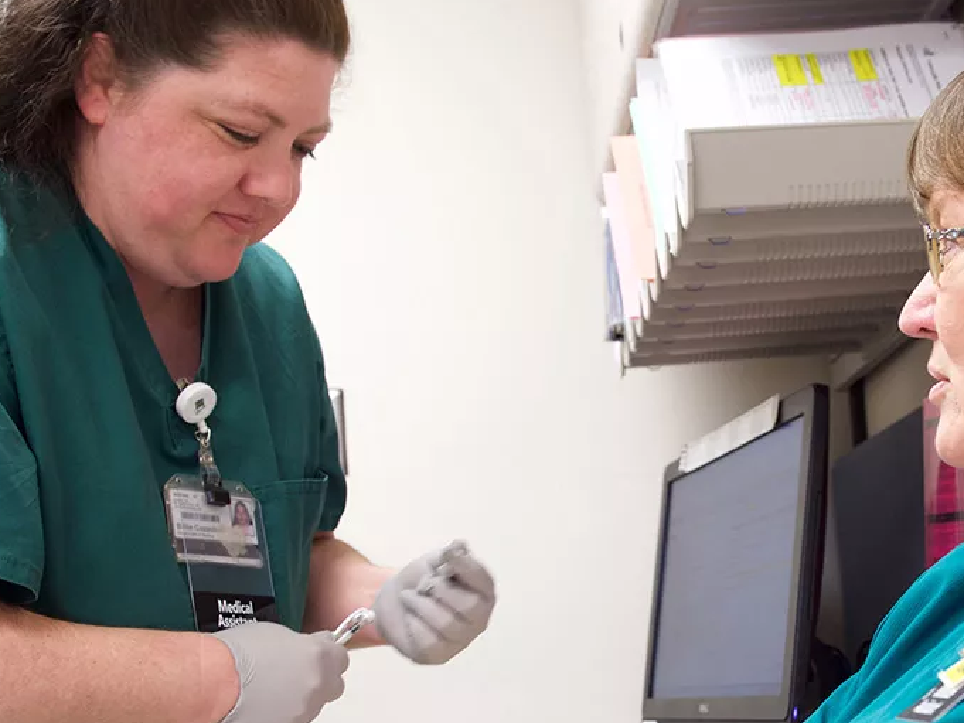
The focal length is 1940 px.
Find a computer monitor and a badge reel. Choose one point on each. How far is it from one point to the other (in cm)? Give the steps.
Computer monitor: at (741, 590), depth ≈ 167.2 cm
Badge reel: at (217, 532), depth ≈ 135.5 cm
Gap across the image ≈ 39.7 cm
Depth gap = 167.2 - 135.5 = 31.7 cm
Distance = √(gap across the image² + depth gap²) = √(39.7² + 31.7²) = 50.8 cm
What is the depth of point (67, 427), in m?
1.27
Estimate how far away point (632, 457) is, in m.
2.08
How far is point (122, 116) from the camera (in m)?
1.30
